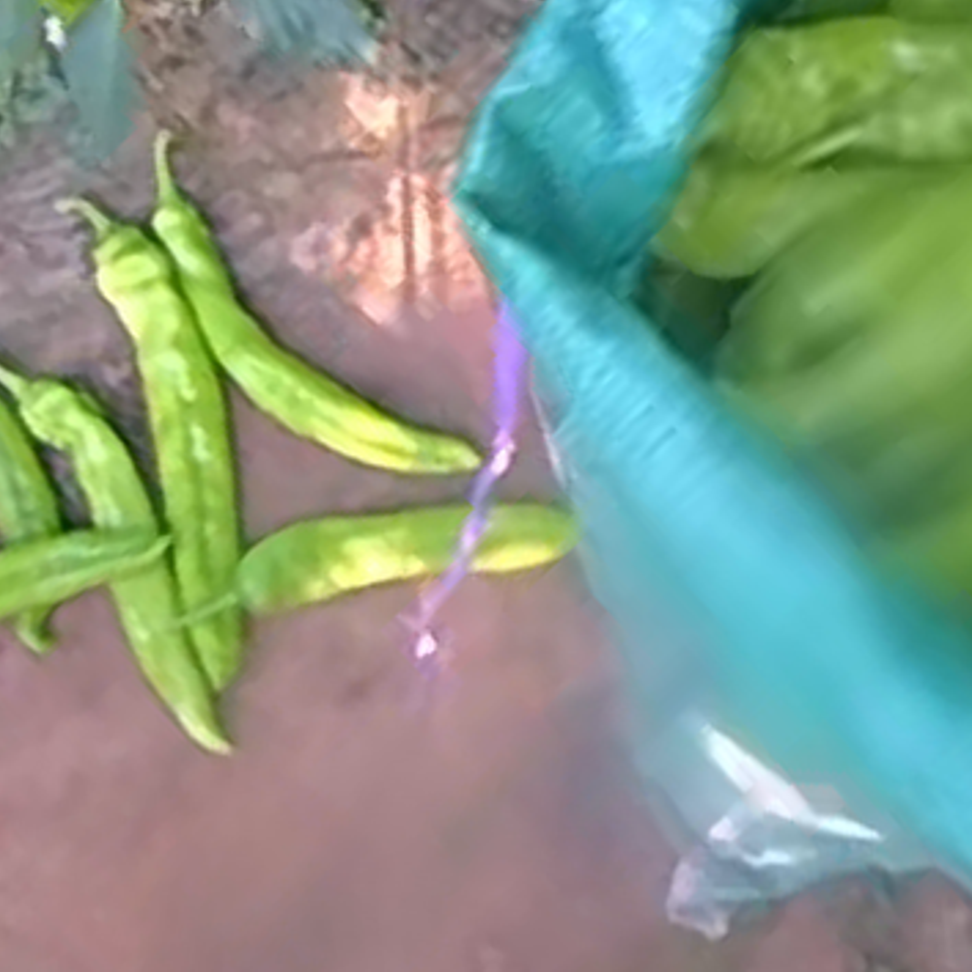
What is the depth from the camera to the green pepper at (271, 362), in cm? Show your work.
Edge pixels: (155, 141), (475, 470)
True span across the view ≈ 25.0 cm
Span in the image = √((475 - 155)² + (470 - 141)²) = 459 px
Focal length ≈ 1880 px
Distance from the camera = focal length · true span / span in the image = 1880 · 25.0 / 459 = 102.4 cm
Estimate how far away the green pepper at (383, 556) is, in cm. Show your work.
Edge pixels: (236, 574), (572, 518)
True span across the view ≈ 17.6 cm
Span in the image = √((572 - 236)² + (574 - 518)²) = 341 px
Distance from the camera = focal length · true span / span in the image = 1880 · 17.6 / 341 = 97.0 cm
